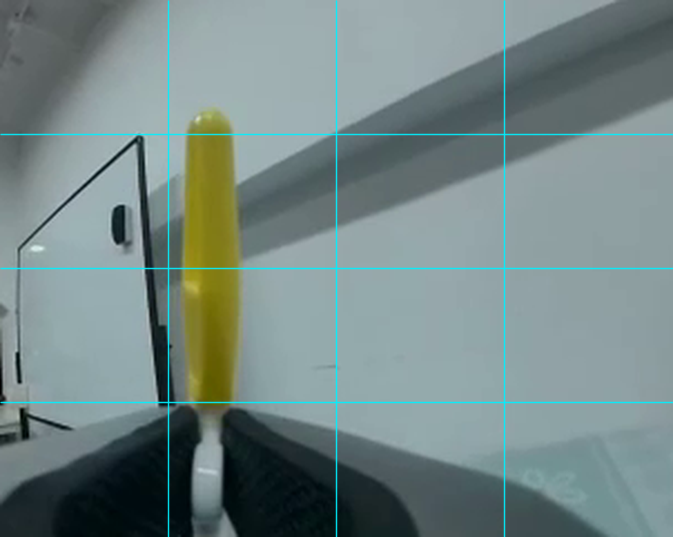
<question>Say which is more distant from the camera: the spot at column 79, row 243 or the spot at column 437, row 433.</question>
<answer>The spot at column 79, row 243</answer>
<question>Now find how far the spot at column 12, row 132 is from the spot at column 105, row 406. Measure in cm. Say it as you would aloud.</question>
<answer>Three hundred eight centimetres</answer>
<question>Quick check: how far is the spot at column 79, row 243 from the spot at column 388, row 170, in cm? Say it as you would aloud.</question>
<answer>One hundred thirteen centimetres</answer>
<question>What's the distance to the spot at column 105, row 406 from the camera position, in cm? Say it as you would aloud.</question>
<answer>Eighty-seven centimetres</answer>
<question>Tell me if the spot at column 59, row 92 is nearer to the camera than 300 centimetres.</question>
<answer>Yes</answer>
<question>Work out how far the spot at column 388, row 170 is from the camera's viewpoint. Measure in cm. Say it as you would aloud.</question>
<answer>Ninety-three centimetres</answer>
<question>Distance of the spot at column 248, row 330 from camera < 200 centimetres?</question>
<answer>Yes</answer>
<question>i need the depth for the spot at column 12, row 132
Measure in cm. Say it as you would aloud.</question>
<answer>Two hundred one centimetres</answer>
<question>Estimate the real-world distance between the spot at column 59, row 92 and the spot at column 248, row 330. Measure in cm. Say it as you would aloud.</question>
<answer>Two hundred thirty-eight centimetres</answer>
